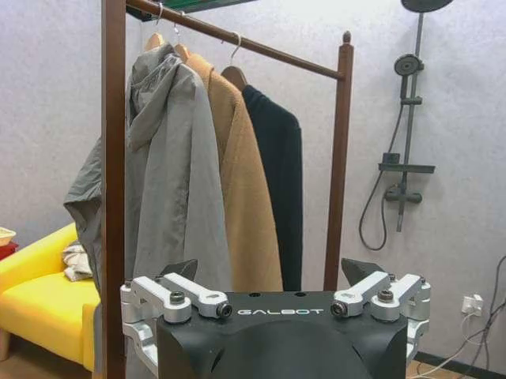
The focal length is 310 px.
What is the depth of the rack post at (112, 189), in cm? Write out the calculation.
Real span ≈ 3.9 cm
Edge pixels: (102, 189), (123, 189)
Apparent span = 123 - 102 = 21 px
Distance from the camera = focal length · real span / apparent span = 310 · 3.9 / 21 = 57.6 cm
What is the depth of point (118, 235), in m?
0.622
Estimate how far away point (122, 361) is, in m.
0.647
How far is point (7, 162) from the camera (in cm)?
176.3
